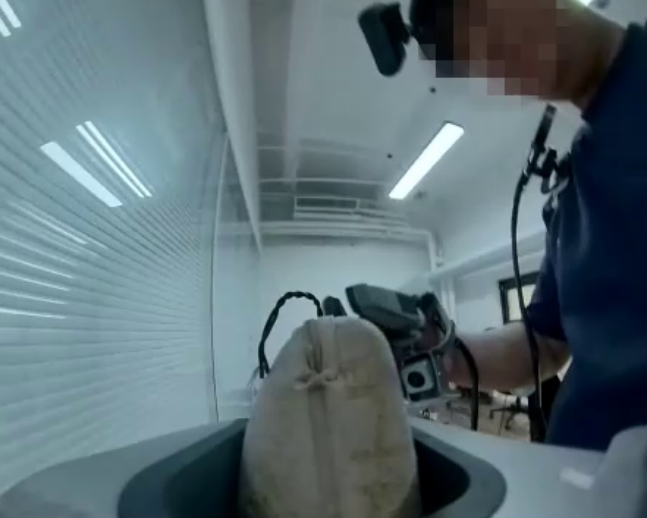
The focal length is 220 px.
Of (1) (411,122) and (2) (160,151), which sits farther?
(1) (411,122)

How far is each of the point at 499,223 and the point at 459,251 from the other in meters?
0.821

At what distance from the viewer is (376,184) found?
3269 mm

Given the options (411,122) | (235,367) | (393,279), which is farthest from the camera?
(393,279)

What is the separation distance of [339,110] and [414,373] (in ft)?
9.102

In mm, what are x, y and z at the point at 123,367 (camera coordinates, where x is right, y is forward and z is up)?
(-414, 319, -204)

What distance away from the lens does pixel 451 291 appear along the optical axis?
11.547ft

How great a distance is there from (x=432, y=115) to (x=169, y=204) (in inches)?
110.55

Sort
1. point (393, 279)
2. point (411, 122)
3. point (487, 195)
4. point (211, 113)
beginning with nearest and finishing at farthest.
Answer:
point (211, 113)
point (411, 122)
point (487, 195)
point (393, 279)

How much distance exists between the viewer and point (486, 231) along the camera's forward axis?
293.0 centimetres

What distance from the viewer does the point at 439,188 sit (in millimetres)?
3433

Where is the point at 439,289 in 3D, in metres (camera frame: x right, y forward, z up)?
(2.095, 3.757, -0.493)

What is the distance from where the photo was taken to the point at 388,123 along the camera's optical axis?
2484 mm

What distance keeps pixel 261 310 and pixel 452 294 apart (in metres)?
3.185

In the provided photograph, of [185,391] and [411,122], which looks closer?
[185,391]

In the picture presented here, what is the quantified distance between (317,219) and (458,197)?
2343mm

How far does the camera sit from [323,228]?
344.7cm

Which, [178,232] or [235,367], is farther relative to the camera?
[235,367]

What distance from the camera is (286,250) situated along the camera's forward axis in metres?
3.664

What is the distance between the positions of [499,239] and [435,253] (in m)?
1.081

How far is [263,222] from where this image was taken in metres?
3.303

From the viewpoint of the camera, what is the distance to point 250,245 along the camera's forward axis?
2331 mm

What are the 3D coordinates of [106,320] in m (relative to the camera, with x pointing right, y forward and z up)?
(-0.412, 0.301, -0.096)
